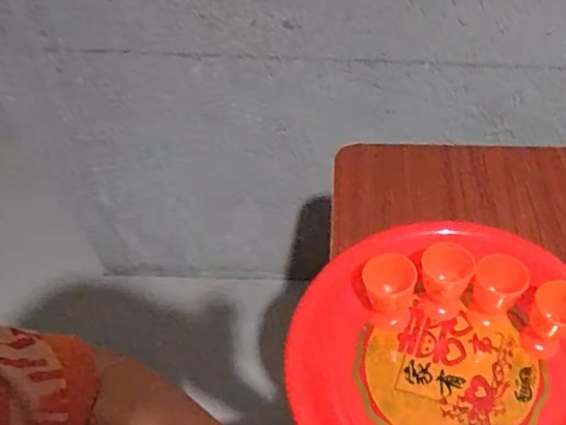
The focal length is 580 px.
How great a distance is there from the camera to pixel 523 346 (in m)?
0.448

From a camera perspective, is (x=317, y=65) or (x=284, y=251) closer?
(x=317, y=65)

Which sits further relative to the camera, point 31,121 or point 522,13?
point 31,121

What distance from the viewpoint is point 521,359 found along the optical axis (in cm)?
44.1

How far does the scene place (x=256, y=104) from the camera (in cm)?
87.9

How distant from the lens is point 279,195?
100.8 centimetres

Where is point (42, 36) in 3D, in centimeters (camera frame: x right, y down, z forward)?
(-29.2, -21.3, 84.0)

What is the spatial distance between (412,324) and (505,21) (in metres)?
0.442

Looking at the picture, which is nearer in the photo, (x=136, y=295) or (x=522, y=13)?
(x=522, y=13)

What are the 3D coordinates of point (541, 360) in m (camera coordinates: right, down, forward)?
(0.209, 0.119, 0.436)

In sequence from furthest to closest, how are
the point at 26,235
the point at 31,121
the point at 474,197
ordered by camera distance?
the point at 26,235 → the point at 31,121 → the point at 474,197

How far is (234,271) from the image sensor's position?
118.6 cm

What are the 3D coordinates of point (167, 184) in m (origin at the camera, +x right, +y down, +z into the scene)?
(-0.179, -0.040, 1.015)

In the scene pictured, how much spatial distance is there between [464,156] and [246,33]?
0.340 meters

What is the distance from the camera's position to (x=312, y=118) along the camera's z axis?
2.905 feet

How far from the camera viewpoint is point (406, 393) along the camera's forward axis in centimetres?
43.5

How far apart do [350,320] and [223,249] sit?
676 mm

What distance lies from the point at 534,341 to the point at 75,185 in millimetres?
793

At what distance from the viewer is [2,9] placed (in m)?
0.818

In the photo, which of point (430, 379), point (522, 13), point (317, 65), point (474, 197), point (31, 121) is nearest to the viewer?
point (430, 379)

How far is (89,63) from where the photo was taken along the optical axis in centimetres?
85.9

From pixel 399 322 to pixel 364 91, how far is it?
44.1cm

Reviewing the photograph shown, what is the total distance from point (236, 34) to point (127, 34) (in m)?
0.136
